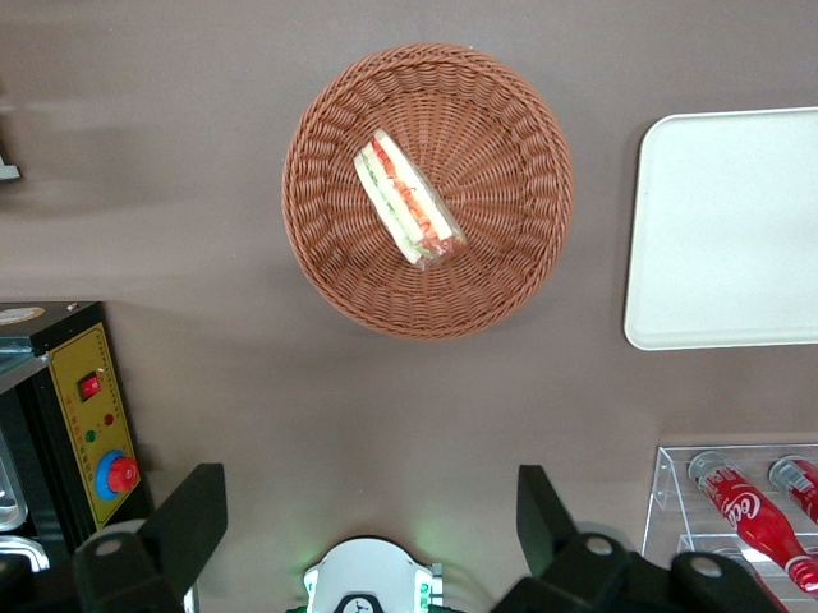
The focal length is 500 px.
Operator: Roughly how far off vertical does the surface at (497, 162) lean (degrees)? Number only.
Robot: 90
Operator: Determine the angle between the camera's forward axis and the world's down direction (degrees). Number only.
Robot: 19
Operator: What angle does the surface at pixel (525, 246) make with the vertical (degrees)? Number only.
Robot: 33
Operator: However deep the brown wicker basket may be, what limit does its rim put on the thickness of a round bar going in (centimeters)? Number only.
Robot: 27
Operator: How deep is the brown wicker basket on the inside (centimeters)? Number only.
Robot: 4
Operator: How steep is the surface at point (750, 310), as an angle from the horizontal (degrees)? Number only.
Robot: 1
